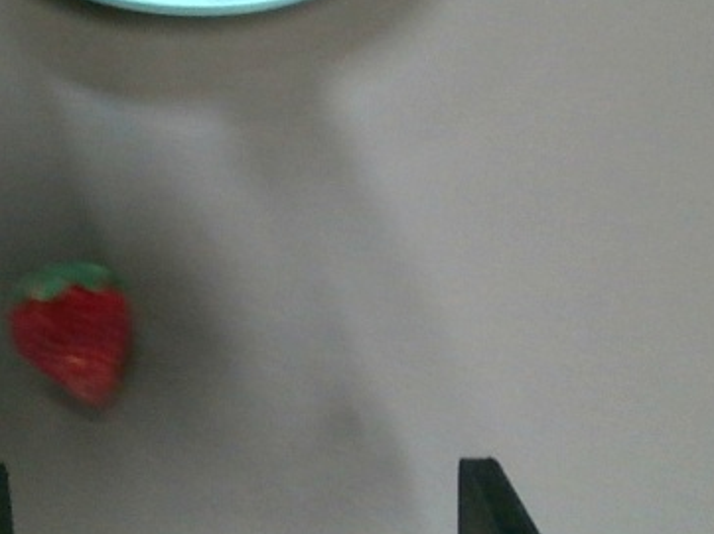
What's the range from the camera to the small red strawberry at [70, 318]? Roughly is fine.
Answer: roughly 20 centimeters
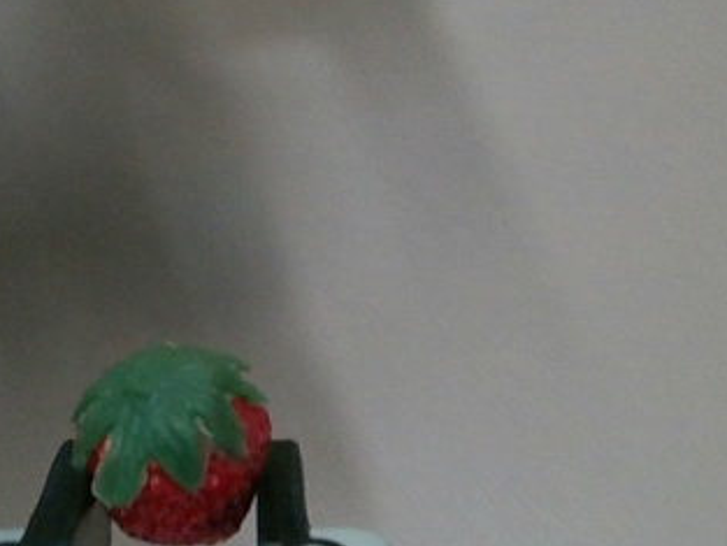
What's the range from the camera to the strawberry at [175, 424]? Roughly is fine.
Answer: roughly 14 centimeters
